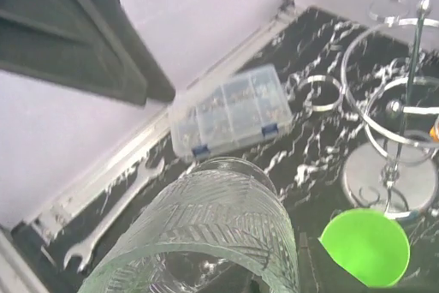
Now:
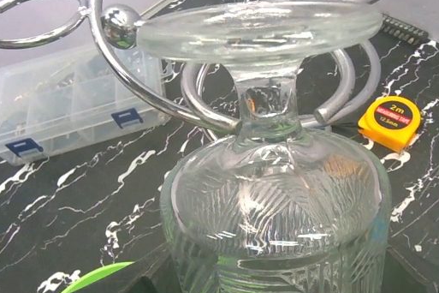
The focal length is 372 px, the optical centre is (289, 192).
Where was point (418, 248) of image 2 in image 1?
out of view
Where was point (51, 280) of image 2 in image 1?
hidden
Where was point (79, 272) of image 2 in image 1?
hidden
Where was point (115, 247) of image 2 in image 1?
hidden
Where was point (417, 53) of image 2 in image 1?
out of view
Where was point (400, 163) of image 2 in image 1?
out of view
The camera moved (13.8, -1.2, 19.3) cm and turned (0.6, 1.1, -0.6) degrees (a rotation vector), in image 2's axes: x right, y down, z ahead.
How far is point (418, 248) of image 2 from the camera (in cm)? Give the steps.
In image 1: out of view, so can't triangulate
Depth by eye ≈ 33.6 cm
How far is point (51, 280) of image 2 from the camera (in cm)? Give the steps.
In image 1: hidden, so can't triangulate
Depth by eye ≈ 35.8 cm
